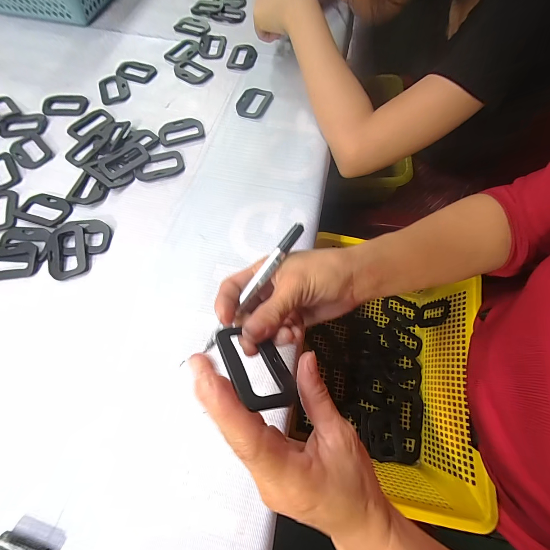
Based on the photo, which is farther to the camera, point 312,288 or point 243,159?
point 243,159

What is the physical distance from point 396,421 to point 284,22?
570 mm

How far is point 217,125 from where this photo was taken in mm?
382

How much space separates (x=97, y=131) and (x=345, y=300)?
40.4cm

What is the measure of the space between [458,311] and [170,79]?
0.553 metres

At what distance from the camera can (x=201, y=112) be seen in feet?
1.278

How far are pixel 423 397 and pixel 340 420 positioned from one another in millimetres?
300

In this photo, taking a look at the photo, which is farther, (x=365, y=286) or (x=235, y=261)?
(x=235, y=261)

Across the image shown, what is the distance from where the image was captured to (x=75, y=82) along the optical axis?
1.388 feet

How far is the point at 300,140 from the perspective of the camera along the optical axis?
36.8 cm

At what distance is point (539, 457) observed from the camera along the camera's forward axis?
0.174m

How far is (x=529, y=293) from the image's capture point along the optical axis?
20.7cm

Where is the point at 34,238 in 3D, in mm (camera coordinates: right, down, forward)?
(-273, -42, 305)

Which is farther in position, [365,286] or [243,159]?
[243,159]

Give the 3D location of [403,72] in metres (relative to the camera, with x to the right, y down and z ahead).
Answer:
(0.325, -0.511, 0.679)

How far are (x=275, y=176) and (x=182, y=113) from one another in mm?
181

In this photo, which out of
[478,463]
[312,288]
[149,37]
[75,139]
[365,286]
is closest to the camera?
[312,288]

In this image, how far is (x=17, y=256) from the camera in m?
0.297

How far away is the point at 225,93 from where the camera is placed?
40.8 centimetres

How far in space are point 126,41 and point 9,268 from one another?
437mm

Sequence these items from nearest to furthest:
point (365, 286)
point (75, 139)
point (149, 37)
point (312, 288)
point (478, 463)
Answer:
point (312, 288), point (365, 286), point (478, 463), point (75, 139), point (149, 37)

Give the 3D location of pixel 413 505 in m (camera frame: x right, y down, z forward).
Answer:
(0.144, 0.239, 0.278)

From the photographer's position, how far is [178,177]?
346 millimetres
